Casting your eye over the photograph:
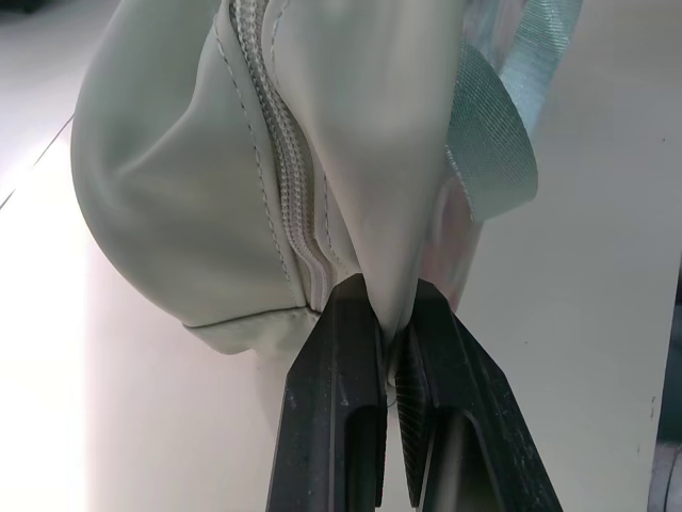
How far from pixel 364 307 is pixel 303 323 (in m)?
0.058

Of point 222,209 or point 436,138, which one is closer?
point 436,138

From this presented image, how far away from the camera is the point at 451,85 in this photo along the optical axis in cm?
6.3

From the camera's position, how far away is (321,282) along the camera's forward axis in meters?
0.108

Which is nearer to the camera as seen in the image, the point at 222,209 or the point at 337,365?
the point at 337,365

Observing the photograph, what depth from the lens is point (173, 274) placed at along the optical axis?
0.110 metres

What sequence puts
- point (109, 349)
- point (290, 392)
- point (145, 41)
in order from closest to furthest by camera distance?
point (290, 392) < point (145, 41) < point (109, 349)

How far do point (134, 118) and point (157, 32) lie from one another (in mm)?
20

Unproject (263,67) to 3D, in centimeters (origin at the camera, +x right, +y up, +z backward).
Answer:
(-1.4, 3.5, -7.6)

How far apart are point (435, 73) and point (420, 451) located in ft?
0.190

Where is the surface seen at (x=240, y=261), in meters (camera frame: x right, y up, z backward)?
(-0.026, -0.001, -0.108)

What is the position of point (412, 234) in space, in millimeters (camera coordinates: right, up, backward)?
(12, 4, -68)

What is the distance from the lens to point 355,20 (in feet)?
0.219

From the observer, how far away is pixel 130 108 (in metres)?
0.095

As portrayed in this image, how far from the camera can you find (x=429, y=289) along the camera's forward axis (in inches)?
3.05

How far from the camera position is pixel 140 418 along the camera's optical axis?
190 mm

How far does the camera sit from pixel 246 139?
0.271 feet

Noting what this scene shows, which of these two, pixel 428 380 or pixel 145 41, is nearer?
pixel 428 380

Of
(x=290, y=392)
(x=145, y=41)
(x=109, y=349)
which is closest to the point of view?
(x=290, y=392)

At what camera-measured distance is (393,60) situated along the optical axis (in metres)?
0.065

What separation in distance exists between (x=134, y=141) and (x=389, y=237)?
6.6 cm
